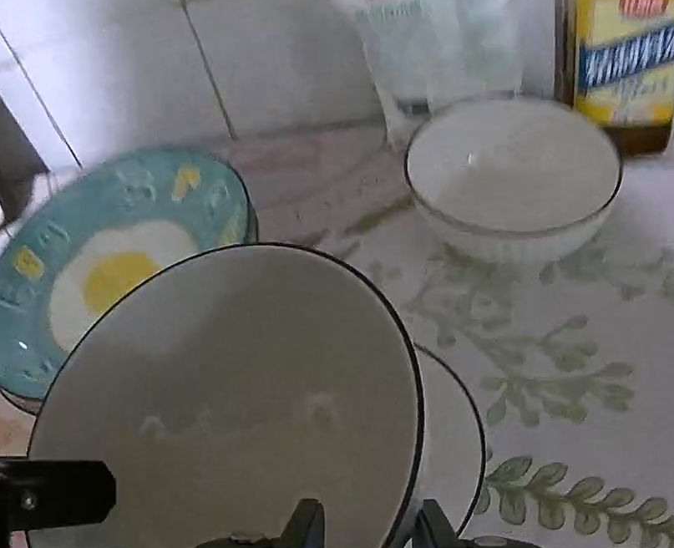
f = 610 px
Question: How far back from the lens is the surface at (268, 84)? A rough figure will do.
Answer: 45 centimeters.

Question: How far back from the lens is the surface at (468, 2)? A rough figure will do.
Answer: 35 centimeters.

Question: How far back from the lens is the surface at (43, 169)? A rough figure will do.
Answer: 50 centimeters.

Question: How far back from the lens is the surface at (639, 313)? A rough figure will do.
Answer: 28 centimeters.

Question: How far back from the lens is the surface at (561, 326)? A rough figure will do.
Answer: 28 centimeters.

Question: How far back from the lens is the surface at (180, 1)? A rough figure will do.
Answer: 41 centimeters.

